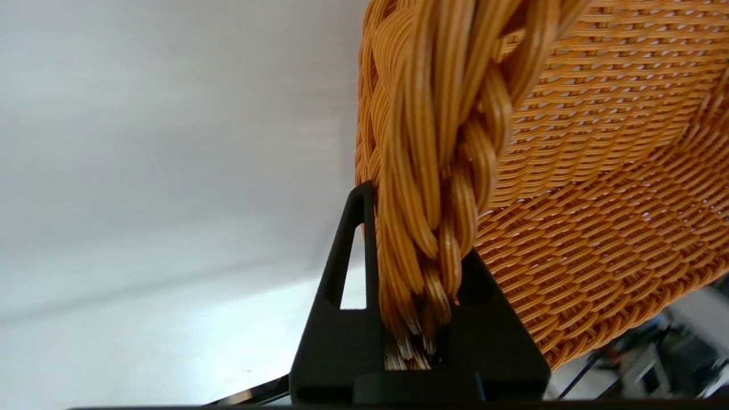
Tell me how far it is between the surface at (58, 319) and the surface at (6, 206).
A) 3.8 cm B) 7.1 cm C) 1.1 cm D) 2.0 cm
B
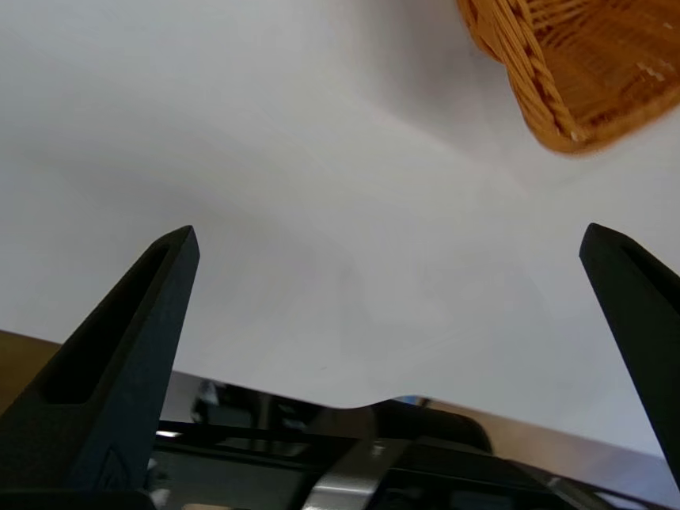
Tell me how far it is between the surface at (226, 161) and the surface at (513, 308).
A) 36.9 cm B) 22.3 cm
B
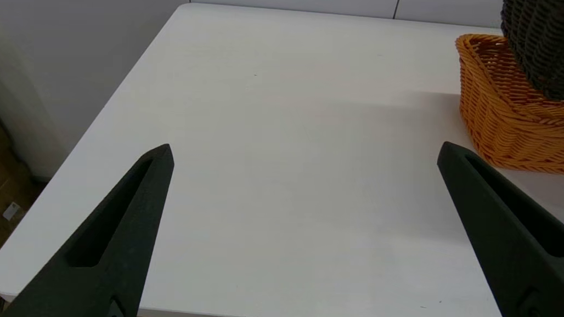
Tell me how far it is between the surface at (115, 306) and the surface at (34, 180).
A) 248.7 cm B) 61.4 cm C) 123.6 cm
C
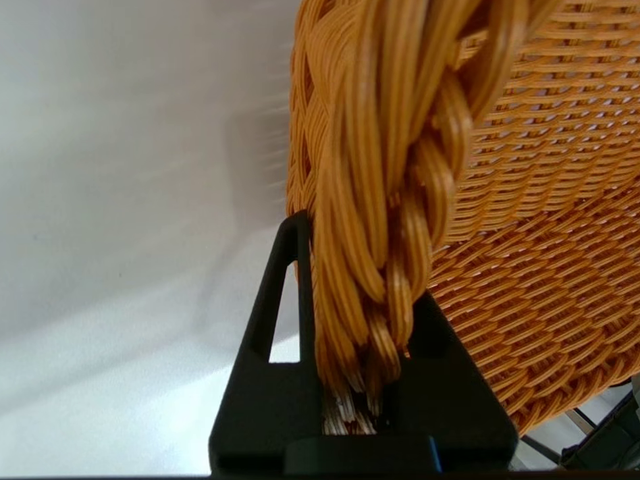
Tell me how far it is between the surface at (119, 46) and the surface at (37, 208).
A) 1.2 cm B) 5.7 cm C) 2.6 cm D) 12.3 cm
B
